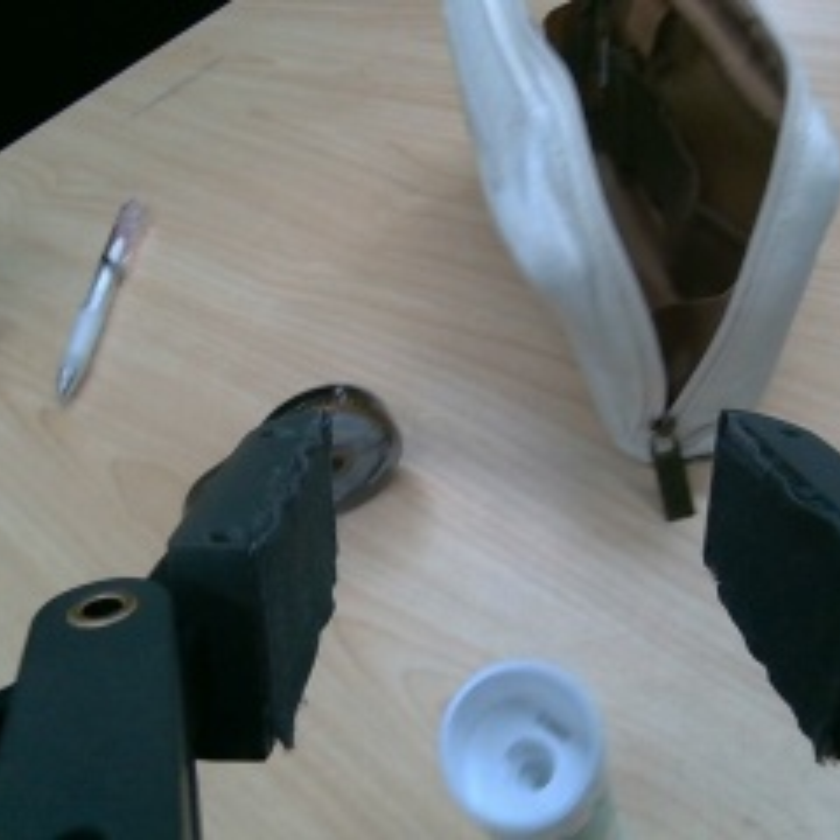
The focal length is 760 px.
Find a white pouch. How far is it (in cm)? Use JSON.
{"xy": [659, 159], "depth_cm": 27.8}
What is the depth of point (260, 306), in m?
0.35
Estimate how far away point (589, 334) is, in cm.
20.7
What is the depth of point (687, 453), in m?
0.24
